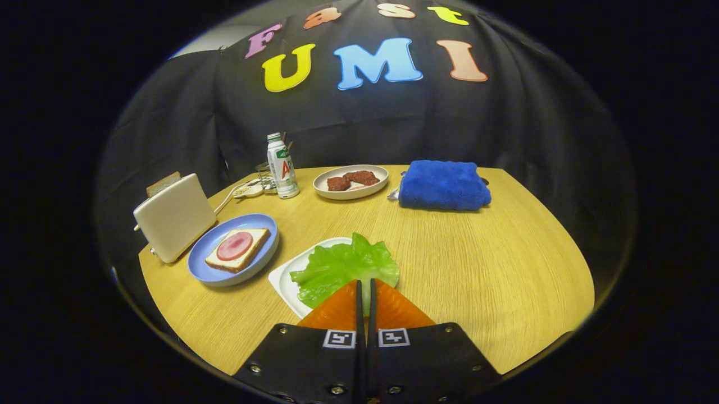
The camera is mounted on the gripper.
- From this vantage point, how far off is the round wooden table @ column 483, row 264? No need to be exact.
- Looks like 20 cm.
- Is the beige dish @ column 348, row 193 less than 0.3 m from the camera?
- no
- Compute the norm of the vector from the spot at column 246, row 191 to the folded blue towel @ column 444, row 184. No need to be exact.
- 62 cm or so.
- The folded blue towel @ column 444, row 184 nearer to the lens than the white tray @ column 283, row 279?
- no
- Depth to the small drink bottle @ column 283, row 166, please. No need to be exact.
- Somewhere near 45 cm.
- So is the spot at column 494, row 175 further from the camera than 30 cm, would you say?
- yes
